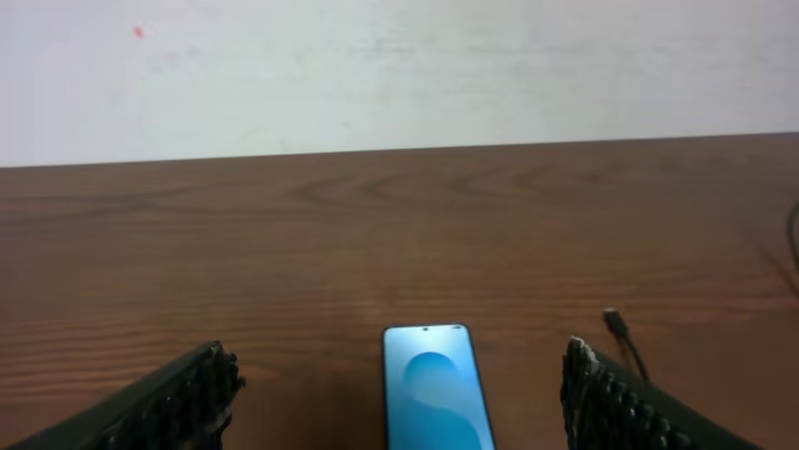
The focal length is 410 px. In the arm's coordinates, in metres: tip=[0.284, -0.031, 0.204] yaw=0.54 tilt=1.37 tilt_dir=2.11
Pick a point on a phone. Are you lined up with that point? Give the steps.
Phone: pixel (437, 411)
Where the gripper would land if it went straight down: below the image
Gap right in the image ≈ 0.032 m
Gap up in the image ≈ 0.095 m
Image right, in the arm's axes = (cos(yaw), sin(yaw)) = (cos(0.54), sin(0.54)) = (0.858, 0.514)
Image up, in the arm's axes = (-sin(yaw), cos(yaw)) = (-0.514, 0.858)
Move = gap right × image right + gap up × image up = 0.032 × (0.858, 0.514) + 0.095 × (-0.514, 0.858) = (-0.021, 0.098) m
New position = tip + move = (0.284, -0.031) + (-0.021, 0.098) = (0.263, 0.067) m
Length of the move = √((-0.021)² + 0.098²) = 0.100 m
Lined up (within 0.02 m)? 0.100 ≥ 0.02, so no
